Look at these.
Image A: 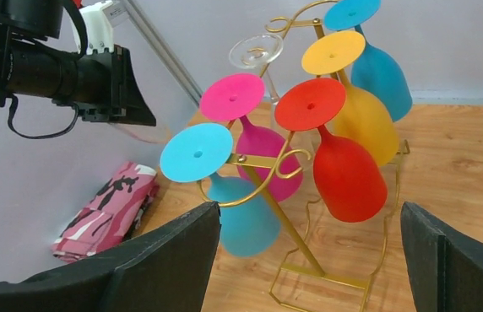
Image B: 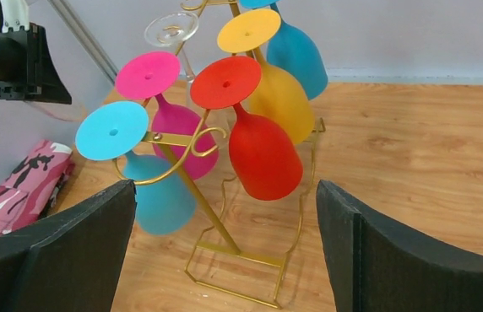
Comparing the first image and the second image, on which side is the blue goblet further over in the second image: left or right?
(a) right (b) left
b
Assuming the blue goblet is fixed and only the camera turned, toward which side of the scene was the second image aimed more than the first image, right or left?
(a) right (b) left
a
